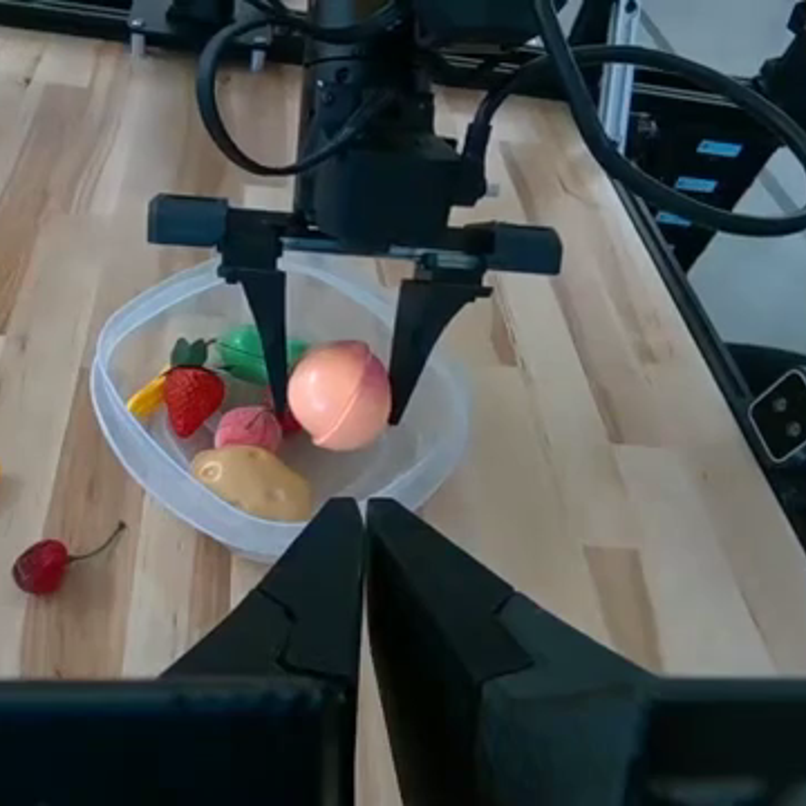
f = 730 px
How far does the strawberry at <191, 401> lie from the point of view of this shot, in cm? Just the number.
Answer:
36.4
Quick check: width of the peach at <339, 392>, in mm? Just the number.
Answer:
48
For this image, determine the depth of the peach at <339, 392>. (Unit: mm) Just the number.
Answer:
328
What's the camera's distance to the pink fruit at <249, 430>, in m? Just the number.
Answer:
0.352
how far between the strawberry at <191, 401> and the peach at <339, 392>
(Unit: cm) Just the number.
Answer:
8.1
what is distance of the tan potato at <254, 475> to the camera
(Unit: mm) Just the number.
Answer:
330
